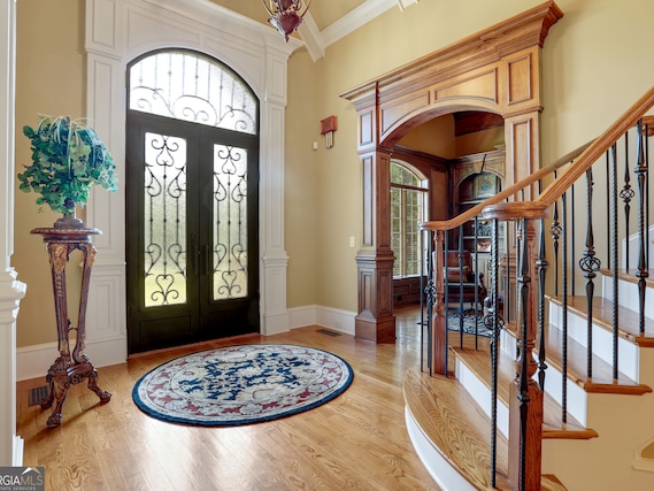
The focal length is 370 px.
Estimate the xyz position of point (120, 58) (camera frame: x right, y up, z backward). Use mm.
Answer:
(-1974, 1792, -3601)

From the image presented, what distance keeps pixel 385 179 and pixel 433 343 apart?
7.50ft

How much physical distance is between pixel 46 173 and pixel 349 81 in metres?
3.42

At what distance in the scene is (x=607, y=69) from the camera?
8.59ft

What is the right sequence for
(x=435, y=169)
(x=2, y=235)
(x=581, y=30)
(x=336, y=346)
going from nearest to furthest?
(x=2, y=235)
(x=581, y=30)
(x=336, y=346)
(x=435, y=169)

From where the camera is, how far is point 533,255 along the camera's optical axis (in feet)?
4.47

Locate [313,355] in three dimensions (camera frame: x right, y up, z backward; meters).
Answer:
(-0.13, -1.08, -3.62)

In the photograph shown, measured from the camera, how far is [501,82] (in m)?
3.14

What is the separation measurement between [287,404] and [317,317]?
245 centimetres

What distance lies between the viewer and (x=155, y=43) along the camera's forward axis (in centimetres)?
385

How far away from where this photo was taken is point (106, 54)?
352 cm

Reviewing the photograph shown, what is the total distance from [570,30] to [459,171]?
4.12 meters

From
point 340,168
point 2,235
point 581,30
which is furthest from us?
point 340,168

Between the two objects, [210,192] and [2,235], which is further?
[210,192]

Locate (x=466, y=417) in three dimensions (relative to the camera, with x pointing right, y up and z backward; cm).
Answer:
(74, -92, -195)

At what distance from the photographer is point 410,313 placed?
5.86 meters

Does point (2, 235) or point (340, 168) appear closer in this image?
point (2, 235)

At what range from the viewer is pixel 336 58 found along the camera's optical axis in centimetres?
481

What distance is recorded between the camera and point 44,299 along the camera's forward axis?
3.28m

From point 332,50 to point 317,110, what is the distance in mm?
783

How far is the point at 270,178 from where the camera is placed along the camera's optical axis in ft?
15.1

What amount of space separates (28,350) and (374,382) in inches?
114

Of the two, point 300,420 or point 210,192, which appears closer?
point 300,420
